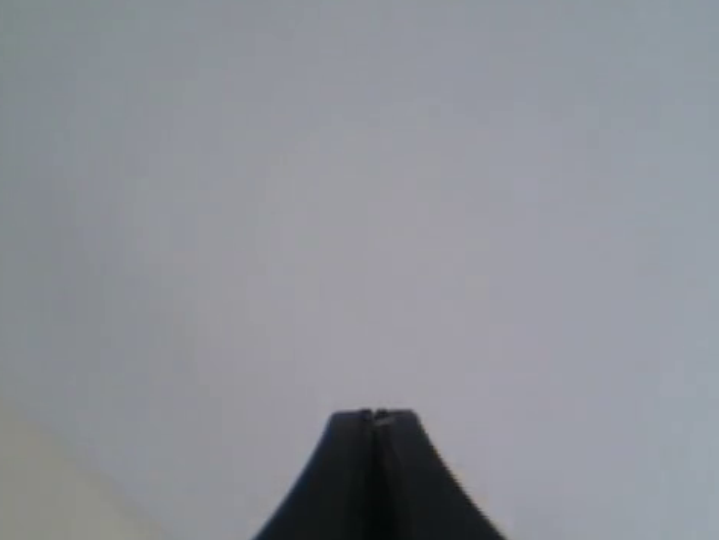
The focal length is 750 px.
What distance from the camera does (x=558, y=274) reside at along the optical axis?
53.7cm

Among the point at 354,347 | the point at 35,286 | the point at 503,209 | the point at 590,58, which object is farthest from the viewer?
the point at 35,286

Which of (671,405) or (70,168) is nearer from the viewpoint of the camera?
(671,405)

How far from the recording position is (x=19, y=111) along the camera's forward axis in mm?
611

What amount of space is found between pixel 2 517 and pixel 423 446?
22.61 inches

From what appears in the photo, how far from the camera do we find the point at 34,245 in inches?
25.09

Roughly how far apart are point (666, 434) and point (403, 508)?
1.708 feet

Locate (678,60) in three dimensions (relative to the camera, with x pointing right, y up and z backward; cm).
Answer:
(20.3, 13.3, -47.8)

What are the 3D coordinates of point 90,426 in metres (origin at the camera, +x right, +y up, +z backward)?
(-0.237, -0.138, -0.667)

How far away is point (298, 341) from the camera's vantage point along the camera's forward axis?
60.8 cm

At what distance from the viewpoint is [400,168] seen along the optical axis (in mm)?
547

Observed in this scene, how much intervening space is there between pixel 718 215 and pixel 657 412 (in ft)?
0.491

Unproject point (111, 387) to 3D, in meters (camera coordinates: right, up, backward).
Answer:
(-0.215, -0.102, -0.656)

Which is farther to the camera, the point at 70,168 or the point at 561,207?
the point at 70,168

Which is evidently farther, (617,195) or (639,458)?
(639,458)

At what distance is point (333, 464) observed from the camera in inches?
3.82

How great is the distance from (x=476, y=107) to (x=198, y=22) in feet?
0.712

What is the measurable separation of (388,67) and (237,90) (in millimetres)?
119

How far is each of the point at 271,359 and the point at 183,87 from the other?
22.7 centimetres

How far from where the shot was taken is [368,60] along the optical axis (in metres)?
0.533

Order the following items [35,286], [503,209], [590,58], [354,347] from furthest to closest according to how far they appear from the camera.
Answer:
[35,286], [354,347], [503,209], [590,58]

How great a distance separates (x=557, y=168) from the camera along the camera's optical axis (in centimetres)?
51.6

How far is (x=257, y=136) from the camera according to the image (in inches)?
22.59
